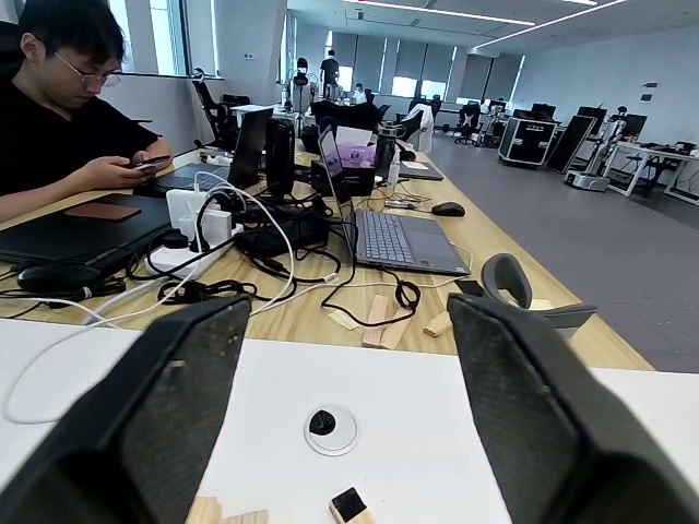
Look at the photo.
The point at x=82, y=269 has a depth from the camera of 50.5cm.
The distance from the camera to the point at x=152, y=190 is 89.5cm.
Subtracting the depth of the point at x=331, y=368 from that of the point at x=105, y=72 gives 42.4cm.
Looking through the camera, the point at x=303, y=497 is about 28.1cm away.
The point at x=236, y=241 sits 67.6cm from the camera.
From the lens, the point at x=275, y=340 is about 45.9cm away.
